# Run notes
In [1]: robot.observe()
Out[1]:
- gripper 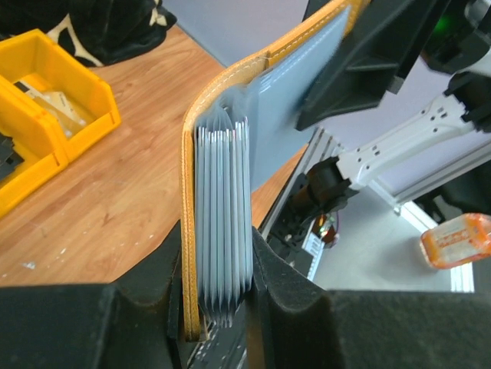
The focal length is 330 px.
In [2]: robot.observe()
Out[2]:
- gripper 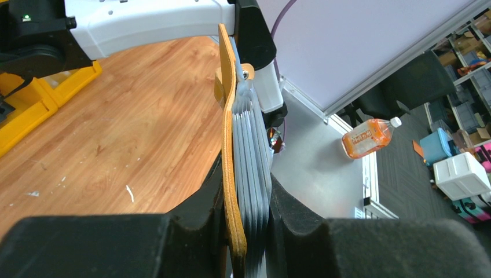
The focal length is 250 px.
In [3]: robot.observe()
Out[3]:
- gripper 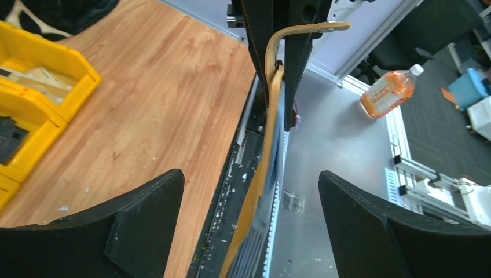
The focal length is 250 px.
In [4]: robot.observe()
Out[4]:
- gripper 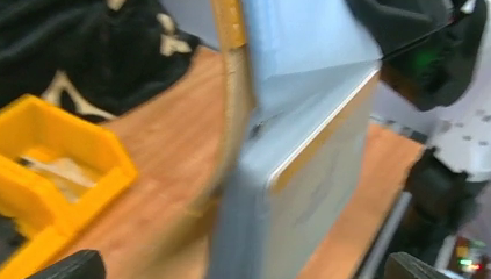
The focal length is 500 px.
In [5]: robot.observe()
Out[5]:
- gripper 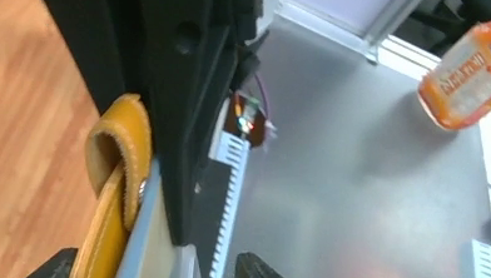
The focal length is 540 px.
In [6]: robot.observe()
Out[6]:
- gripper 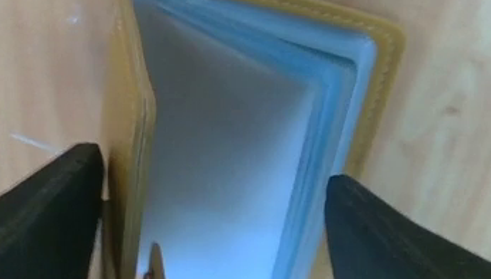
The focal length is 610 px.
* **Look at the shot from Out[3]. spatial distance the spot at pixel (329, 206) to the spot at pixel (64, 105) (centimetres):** 49.1
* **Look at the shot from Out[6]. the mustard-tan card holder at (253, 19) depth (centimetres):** 14.9
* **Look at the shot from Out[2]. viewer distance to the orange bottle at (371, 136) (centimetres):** 83.4
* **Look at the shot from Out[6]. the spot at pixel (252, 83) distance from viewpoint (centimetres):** 14.8
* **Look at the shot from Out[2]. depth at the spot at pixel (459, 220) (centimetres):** 334.5
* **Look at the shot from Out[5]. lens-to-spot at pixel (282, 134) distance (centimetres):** 74.0
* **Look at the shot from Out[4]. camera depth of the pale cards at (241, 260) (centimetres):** 13.0
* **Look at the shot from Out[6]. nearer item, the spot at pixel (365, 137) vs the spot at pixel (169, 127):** spot at pixel (169, 127)
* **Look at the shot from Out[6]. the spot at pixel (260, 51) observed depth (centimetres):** 14.6
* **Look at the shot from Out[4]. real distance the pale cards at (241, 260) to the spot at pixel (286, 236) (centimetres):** 1.8
